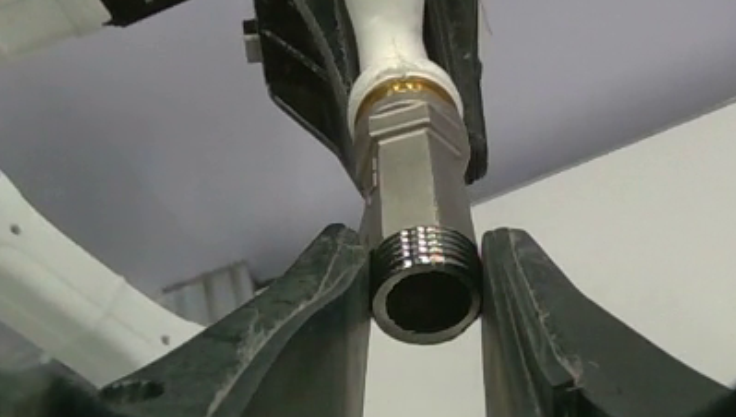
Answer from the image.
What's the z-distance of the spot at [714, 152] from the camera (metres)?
0.835m

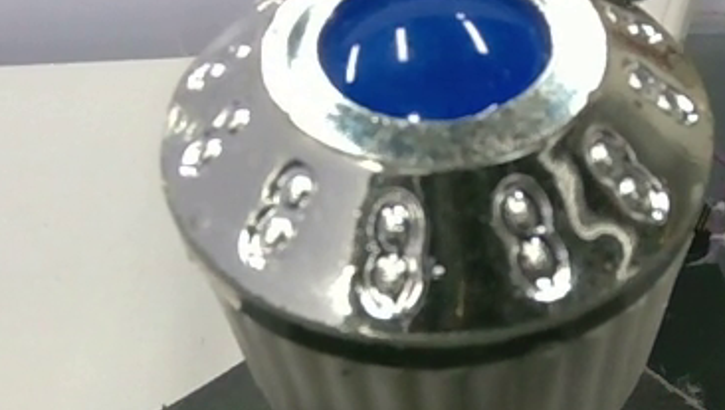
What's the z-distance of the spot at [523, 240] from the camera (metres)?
0.056m

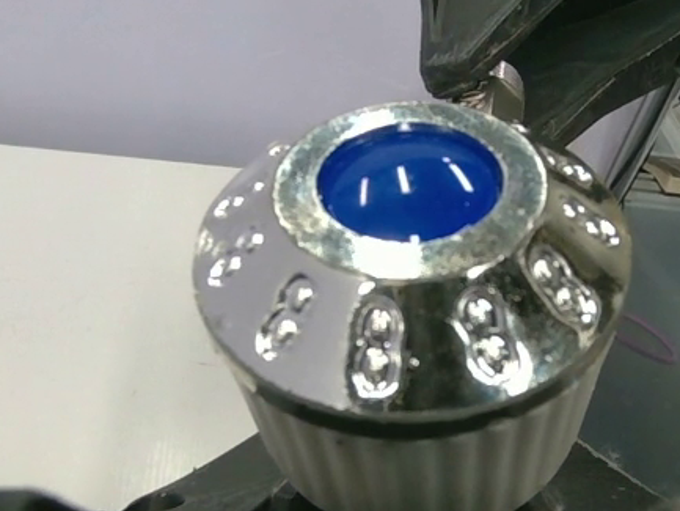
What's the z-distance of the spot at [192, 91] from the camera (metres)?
0.863m

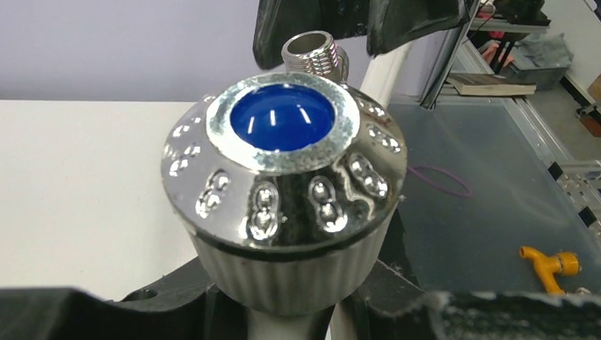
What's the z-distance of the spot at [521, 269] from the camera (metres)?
0.629m

